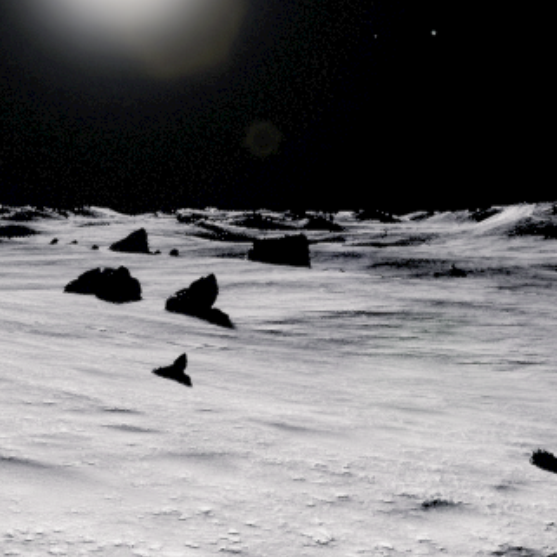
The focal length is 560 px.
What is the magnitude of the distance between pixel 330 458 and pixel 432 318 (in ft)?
87.5

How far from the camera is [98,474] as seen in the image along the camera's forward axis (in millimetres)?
4609

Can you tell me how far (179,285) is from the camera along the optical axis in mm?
55869

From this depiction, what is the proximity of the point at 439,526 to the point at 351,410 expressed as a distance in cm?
630

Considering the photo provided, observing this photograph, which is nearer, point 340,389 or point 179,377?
point 179,377

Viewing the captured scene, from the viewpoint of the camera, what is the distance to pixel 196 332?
2173cm

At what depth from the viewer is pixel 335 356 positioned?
19.0 metres

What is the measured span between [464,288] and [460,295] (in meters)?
9.73

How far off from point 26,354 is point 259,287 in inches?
1551

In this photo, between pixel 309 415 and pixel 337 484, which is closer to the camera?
pixel 337 484

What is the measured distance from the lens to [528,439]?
9686 mm

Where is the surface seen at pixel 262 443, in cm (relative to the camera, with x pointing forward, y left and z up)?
(669, 16, -182)

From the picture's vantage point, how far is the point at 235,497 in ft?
14.9

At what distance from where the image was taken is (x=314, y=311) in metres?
33.2

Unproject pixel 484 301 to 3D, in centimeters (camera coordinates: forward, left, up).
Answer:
(4227, -1569, -157)

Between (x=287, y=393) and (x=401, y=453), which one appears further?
(x=287, y=393)

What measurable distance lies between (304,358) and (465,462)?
10.9 meters

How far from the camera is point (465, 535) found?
4.38 meters

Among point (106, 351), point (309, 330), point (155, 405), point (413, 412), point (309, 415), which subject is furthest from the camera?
point (309, 330)

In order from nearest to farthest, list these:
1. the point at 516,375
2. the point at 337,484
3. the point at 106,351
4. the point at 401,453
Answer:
the point at 337,484, the point at 401,453, the point at 106,351, the point at 516,375

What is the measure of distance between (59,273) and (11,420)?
2954 inches

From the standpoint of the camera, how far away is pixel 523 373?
60.8 ft

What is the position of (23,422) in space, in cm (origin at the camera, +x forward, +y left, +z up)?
(606, 258, -142)
